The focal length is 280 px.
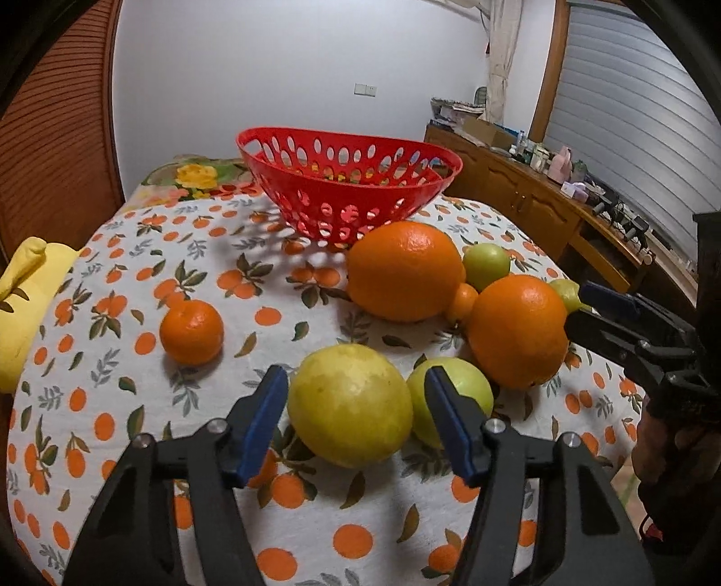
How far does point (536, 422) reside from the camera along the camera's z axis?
0.164 metres

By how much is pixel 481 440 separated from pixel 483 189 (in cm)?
182.1

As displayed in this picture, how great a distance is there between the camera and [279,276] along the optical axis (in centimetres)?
24.3

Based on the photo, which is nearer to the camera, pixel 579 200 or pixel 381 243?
pixel 381 243

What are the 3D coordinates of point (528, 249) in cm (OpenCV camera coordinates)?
(26.6, -7.8, 36.7)

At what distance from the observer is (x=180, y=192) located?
2.863 ft

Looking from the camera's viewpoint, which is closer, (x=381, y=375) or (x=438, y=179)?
(x=381, y=375)

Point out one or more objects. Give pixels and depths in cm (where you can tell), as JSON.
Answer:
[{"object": "small orange", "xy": [192, 331], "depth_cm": 14.7}, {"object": "tablecloth", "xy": [135, 406], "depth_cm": 12.9}, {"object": "yellow-green fruit", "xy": [349, 410], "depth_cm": 10.9}, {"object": "red basket", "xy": [347, 180]}, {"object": "green apple", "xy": [472, 381], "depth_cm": 13.6}, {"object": "yellow plush toy", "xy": [23, 298]}]

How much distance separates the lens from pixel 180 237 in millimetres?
268

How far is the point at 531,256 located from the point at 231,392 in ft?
1.369

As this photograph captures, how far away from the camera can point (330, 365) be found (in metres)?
0.121

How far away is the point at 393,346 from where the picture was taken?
204mm

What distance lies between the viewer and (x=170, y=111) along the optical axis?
1.302m

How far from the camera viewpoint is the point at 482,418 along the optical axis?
0.265ft

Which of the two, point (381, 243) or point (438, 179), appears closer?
point (381, 243)

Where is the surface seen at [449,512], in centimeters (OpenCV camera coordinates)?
(5.2, 12.2, 11.8)

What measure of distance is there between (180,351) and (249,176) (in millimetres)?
1183

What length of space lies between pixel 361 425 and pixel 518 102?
7.775 ft
